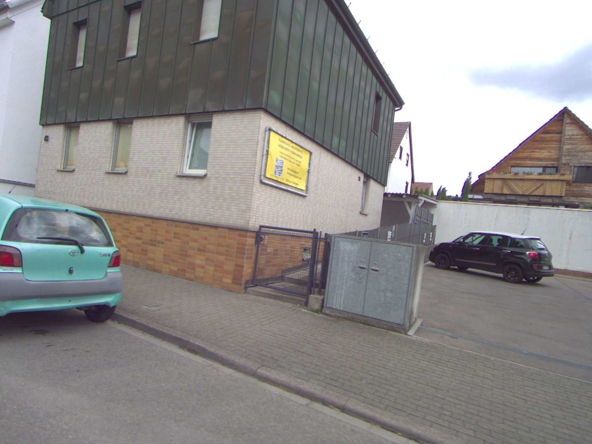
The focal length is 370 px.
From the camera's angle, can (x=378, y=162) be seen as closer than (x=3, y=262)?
No

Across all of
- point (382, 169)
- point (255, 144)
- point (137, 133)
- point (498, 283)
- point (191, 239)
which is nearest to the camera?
point (255, 144)

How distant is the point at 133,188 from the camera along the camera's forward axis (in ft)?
28.5

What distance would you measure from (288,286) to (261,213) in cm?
167

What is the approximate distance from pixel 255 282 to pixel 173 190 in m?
2.82

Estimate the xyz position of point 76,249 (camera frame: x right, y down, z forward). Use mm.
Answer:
(-2521, 306, 4044)

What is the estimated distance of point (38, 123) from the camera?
13.2 metres

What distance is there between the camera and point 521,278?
12.7 m

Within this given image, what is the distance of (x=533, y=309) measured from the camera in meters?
8.59

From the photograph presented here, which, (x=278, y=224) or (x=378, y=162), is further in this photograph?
(x=378, y=162)

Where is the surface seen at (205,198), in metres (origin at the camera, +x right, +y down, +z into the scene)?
(-1.90, -0.47, 7.58)

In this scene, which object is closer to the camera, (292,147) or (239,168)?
(239,168)

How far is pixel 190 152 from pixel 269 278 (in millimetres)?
3287

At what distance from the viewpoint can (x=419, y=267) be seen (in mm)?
5799

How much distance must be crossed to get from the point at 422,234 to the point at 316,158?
27.7 ft

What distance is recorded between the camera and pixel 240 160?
7.24m

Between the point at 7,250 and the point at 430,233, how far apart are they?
57.4 feet

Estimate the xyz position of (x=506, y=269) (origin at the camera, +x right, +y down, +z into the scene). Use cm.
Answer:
(734, 160, 1315)

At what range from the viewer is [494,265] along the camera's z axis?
13.4 meters

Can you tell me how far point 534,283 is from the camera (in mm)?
13350

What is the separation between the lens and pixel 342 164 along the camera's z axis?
425 inches

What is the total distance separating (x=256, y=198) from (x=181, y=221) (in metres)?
1.87

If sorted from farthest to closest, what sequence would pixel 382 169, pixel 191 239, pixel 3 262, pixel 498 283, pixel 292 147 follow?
pixel 382 169 → pixel 498 283 → pixel 292 147 → pixel 191 239 → pixel 3 262
